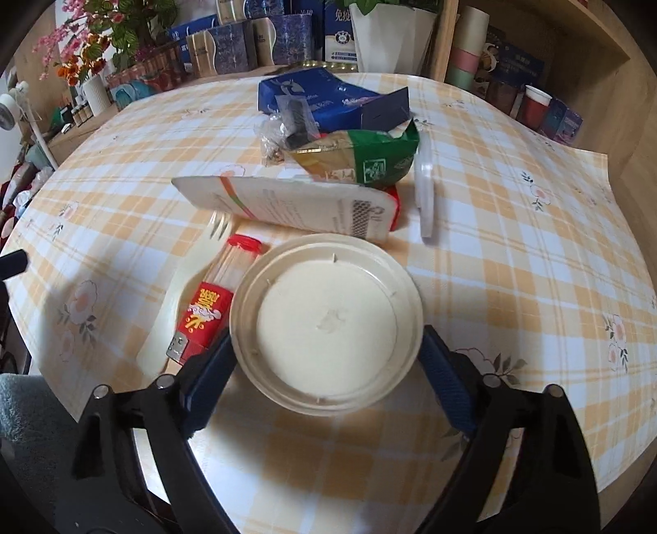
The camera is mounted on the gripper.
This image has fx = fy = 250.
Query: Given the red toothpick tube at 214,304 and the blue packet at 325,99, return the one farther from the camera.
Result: blue packet
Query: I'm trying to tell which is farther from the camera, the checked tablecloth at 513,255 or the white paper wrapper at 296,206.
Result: checked tablecloth
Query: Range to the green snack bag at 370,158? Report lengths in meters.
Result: 0.118
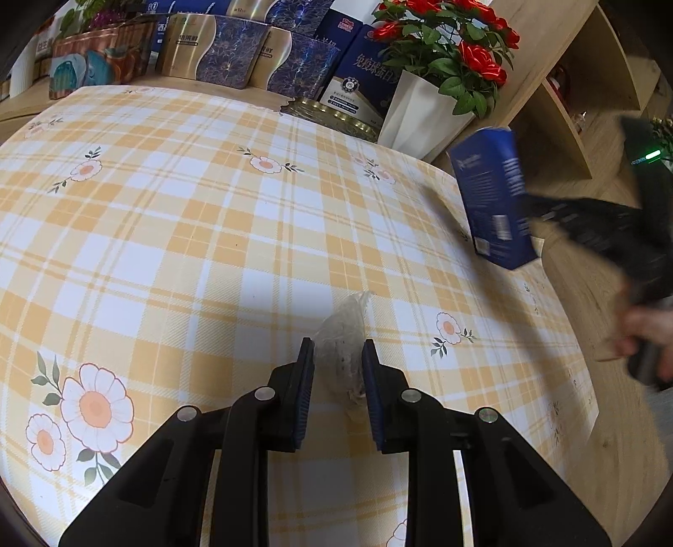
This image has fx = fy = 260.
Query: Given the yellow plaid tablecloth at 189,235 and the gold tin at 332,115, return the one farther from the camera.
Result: gold tin
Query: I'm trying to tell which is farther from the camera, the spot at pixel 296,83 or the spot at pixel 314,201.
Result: spot at pixel 296,83
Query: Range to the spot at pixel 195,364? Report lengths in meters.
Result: 0.100
